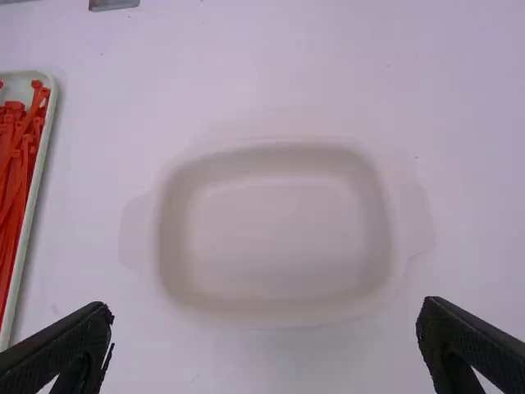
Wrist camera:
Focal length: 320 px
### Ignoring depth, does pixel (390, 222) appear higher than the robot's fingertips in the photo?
yes

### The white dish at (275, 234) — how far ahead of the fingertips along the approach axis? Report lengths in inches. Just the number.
6.6

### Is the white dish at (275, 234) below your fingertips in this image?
no

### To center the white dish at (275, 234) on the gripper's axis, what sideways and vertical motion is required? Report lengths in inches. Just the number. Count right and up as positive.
[0.3, -2.9]

